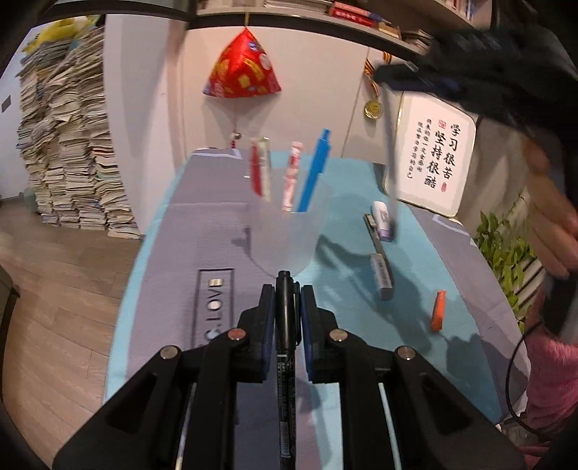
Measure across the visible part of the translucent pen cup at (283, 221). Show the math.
Physical size ≈ 7.1 cm
Edges: (249, 212), (320, 232)
Size in pixels = √((320 − 249)² + (232 − 212)²) = 74 px
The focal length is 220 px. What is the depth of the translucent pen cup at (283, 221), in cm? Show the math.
Depth = focal length × physical size ÷ size in pixels = 220 × 7.1 ÷ 74 = 21.1 cm
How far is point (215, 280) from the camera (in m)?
0.224
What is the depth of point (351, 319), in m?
0.214
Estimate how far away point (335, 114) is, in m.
0.591
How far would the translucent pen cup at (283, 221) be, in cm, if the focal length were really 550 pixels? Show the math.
Depth = focal length × physical size ÷ size in pixels = 550 × 7.1 ÷ 74 = 52.8 cm
